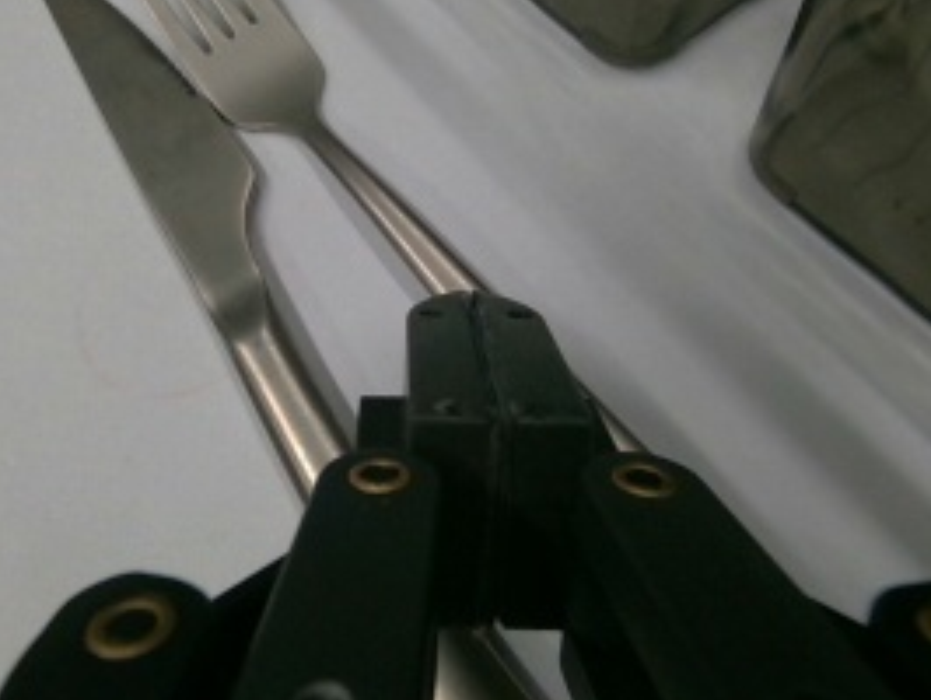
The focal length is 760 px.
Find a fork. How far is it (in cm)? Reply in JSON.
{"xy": [239, 50], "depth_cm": 16.0}
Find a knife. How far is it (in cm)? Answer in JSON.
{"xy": [183, 148], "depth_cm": 15.1}
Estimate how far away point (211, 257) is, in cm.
14.0
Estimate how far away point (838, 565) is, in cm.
10.4
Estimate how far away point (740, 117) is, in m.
0.135
